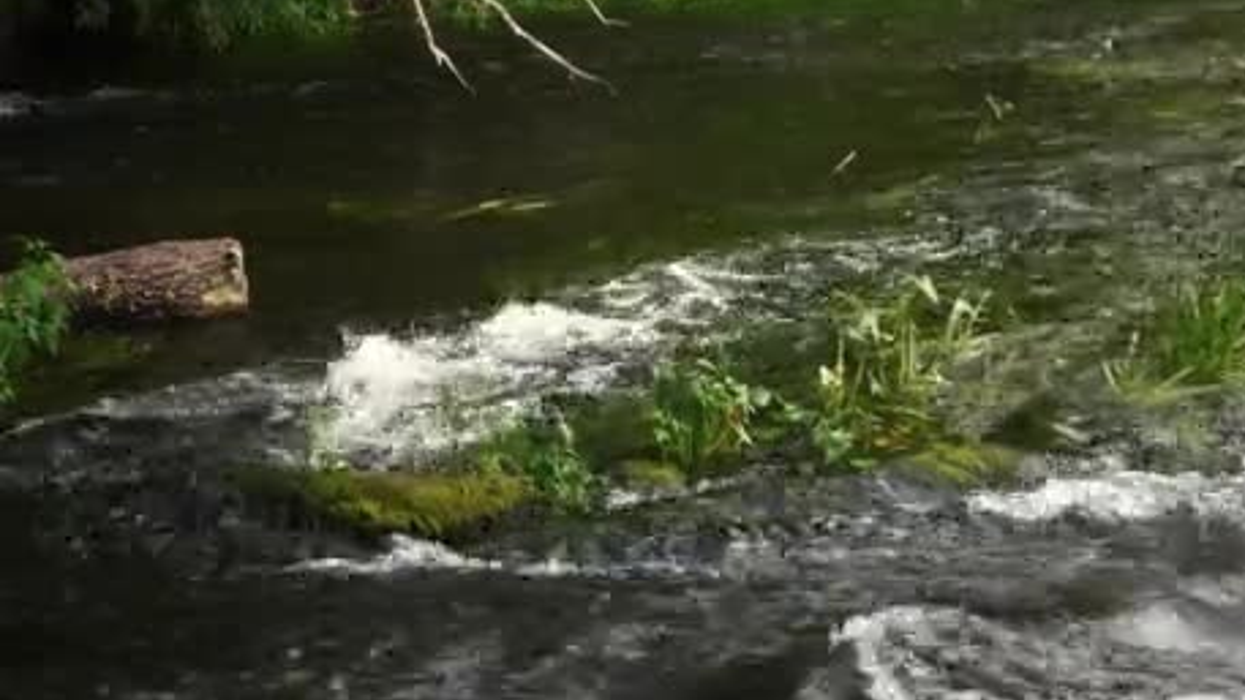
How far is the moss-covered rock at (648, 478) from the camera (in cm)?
784.0
